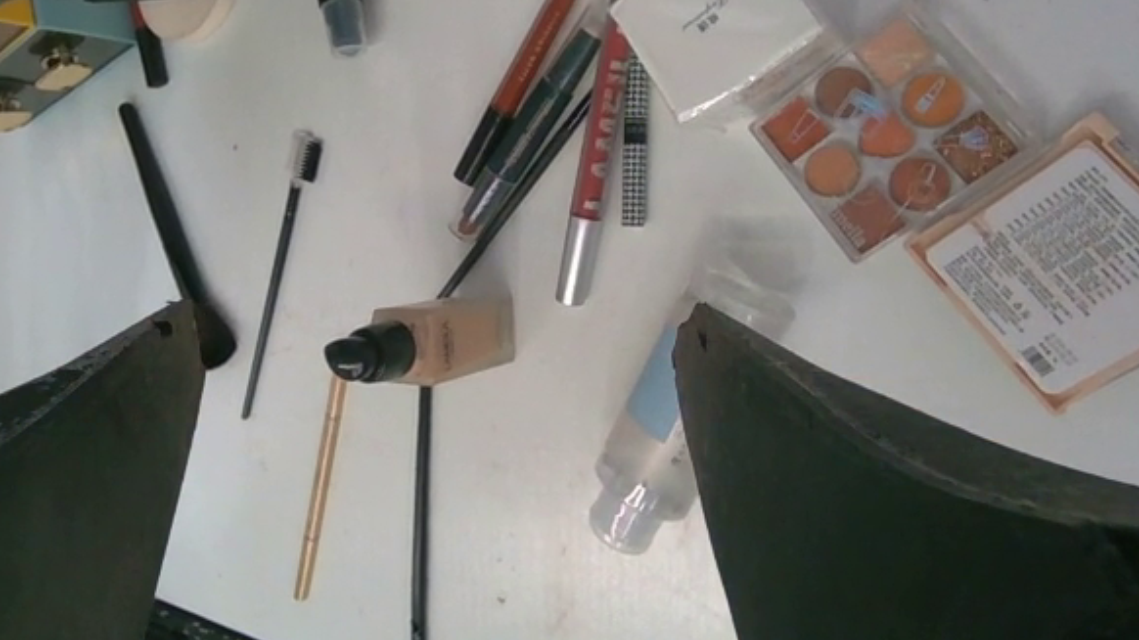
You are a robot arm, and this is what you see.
Can I get the width of the foundation bottle at (437, 341)?
A) 2.3 inches
B) 1.3 inches
B
what depth is the reddish-pan palette at
A) 11.6 inches
B) 19.8 inches
A
